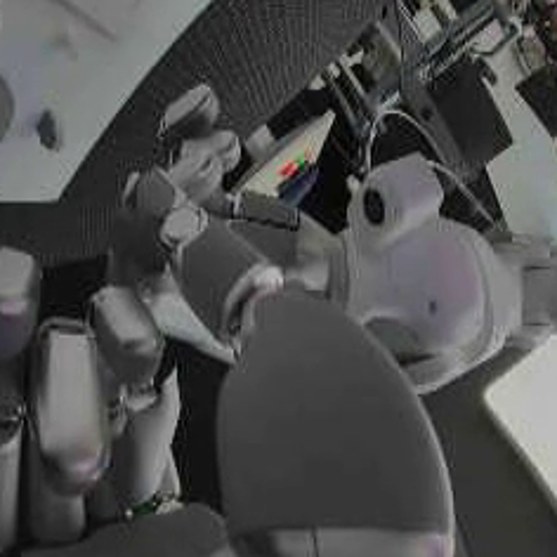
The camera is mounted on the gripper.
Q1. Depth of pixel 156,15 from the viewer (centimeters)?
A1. ~21cm

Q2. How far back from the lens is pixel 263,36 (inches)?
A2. ~14in

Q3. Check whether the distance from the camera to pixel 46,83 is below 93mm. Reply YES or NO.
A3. NO

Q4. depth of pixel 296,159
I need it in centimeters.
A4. ~154cm

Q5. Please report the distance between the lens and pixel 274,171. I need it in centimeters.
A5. ~149cm

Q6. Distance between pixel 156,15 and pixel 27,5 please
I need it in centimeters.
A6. ~11cm

